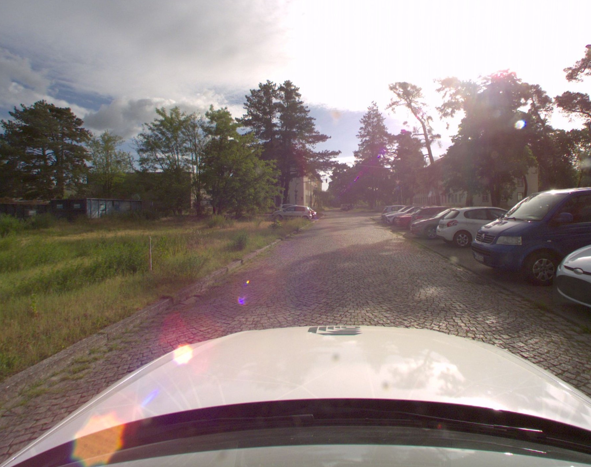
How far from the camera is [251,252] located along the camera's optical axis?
10636 millimetres

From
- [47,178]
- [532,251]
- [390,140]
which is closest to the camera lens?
[532,251]

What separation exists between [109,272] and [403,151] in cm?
6488

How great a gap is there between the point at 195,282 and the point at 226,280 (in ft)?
2.65

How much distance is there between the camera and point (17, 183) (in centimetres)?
4970

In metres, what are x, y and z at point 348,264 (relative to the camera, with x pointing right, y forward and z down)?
(1.40, 8.16, 0.77)

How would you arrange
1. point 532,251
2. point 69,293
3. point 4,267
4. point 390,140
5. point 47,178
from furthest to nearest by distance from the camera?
point 390,140, point 47,178, point 4,267, point 532,251, point 69,293

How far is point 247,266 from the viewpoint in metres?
9.06

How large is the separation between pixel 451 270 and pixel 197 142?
23840mm

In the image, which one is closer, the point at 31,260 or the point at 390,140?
the point at 31,260

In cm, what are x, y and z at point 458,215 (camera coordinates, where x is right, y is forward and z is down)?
(596, 1098, -64)

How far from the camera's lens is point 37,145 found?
5265 centimetres

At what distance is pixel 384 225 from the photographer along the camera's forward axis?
24233 millimetres

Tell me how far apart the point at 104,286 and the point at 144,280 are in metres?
0.63

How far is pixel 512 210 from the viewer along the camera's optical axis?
737 centimetres

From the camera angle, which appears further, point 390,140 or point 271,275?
point 390,140

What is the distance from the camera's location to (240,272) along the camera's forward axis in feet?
26.9

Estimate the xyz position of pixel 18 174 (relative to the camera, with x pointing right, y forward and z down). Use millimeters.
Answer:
(-41044, 52494, -9077)

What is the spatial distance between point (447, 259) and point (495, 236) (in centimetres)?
300

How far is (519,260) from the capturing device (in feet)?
19.7

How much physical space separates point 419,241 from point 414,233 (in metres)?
1.03

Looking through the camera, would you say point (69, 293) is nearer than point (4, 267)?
Yes

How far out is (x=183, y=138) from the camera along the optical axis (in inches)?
1040
